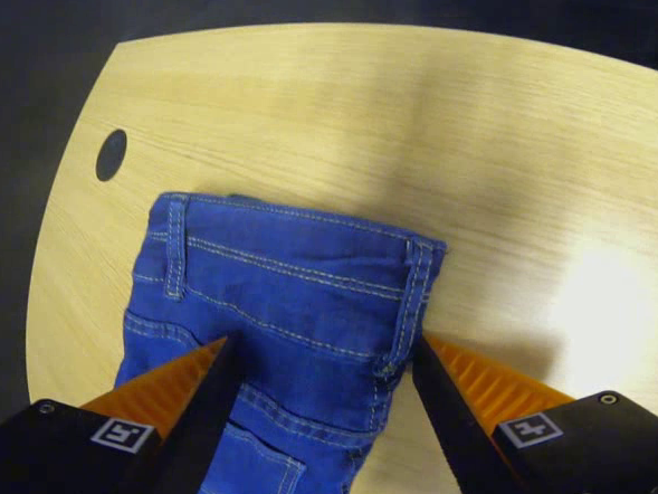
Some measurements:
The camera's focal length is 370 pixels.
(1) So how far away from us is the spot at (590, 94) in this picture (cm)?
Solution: approximately 13 cm
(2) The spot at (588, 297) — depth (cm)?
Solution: approximately 13 cm
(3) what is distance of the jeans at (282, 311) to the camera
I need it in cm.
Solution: approximately 16 cm
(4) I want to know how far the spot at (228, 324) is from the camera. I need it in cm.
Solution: approximately 17 cm
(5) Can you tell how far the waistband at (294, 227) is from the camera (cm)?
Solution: approximately 16 cm
